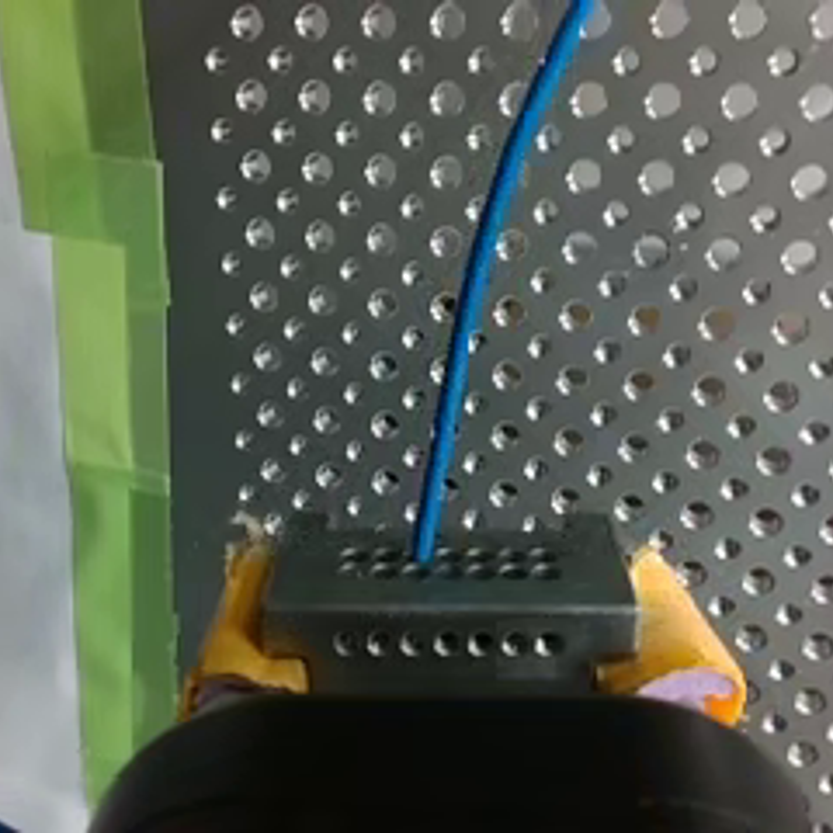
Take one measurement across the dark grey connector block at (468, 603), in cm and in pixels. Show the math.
Physical size ~ 4.4 cm
Opposite edges: (265, 603), (633, 603)
Size in the image = 633 - 265 = 368 px
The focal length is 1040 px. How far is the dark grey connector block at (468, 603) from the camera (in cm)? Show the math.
Depth = focal length * physical size / size in the image = 1040 * 4.4 / 368 = 12.4 cm
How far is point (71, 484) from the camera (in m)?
0.379
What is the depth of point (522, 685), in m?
0.127
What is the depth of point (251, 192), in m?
0.322
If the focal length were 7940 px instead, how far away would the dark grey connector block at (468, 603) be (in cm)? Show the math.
Depth = focal length * physical size / size in the image = 7940 * 4.4 / 368 = 94.9 cm
